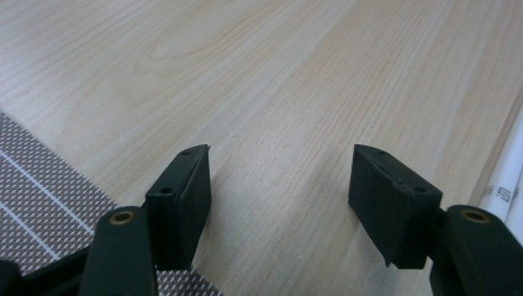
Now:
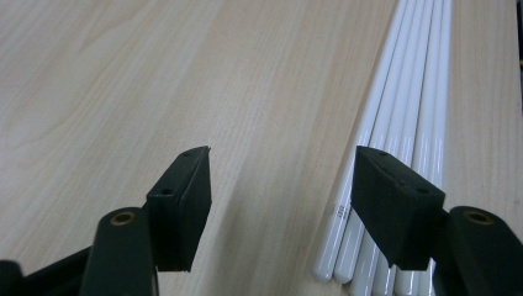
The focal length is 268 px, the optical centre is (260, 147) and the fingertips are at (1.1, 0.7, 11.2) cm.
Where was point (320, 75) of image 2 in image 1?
[464, 68]
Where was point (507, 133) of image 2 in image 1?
out of view
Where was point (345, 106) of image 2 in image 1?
[495, 101]
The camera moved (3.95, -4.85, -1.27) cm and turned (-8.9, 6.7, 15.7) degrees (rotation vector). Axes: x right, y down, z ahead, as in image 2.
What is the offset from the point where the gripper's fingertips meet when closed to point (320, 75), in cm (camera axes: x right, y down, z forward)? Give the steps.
Match in image 1: (464, 68)
Lens distortion: small
With the camera's turn undone = (464, 68) rotated by (8.9, -6.7, -15.7) degrees = (398, -21)
Disparity in y = -21 - 75 = -96 px
Pixels from centre = -21 - 147 = -168 px
Depth = (focal length · move down - pixels from centre · move ahead) / disparity = (268 · (-4.85) - (-168) · (-1.27)) / (-96) = (-1299.8 - 213.36) / (-96) = -1513.16 / (-96) = 15.8 cm
Right of the camera = (x - centre x) · depth / focal length = (320 - 260) · 15.8 / 268 = 3.5 cm
Down from the camera = (y - centre y) · depth / focal length = (75 - 147) · 15.8 / 268 = -4.2 cm
Offset = (right, down, depth) - fingertips = (3.5, -4.2, 15.8) - (1.1, 0.7, 11.2) = (2.4, -4.9, 4.6) cm
Would closing now pinch that exact spot? no
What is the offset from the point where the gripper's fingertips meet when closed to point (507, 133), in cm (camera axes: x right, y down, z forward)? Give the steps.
Match in image 1: out of view, so can't triangulate
Estimated depth ≈ 14.5 cm
Right of the camera = (x - centre x) · depth / focal length = (507 - 260) · 14.5 / 268 = 13.4 cm
Down from the camera = (y - centre y) · depth / focal length = (133 - 147) · 14.5 / 268 = -0.8 cm
Offset = (right, down, depth) - fingertips = (13.4, -0.8, 14.5) - (1.1, 0.7, 11.2) = (12.3, -1.5, 3.3) cm
Would closing now pinch that exact spot? no
